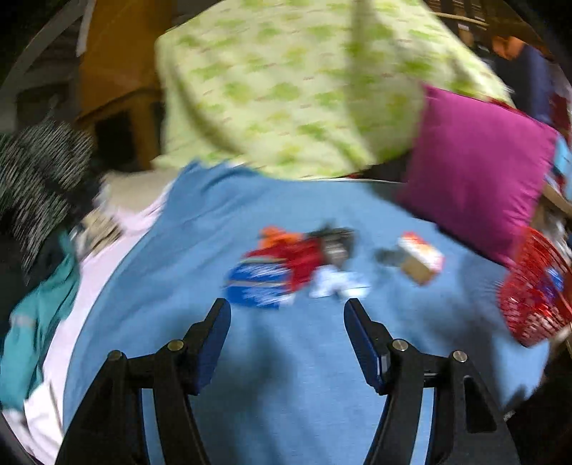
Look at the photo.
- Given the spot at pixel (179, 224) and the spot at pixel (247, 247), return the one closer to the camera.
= spot at pixel (247, 247)
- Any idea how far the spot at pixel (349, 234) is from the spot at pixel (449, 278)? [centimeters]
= 22.2
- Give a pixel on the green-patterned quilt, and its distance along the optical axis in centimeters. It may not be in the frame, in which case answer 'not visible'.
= (304, 89), 78.3 cm
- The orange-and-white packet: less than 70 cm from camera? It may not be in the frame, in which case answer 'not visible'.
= Yes.
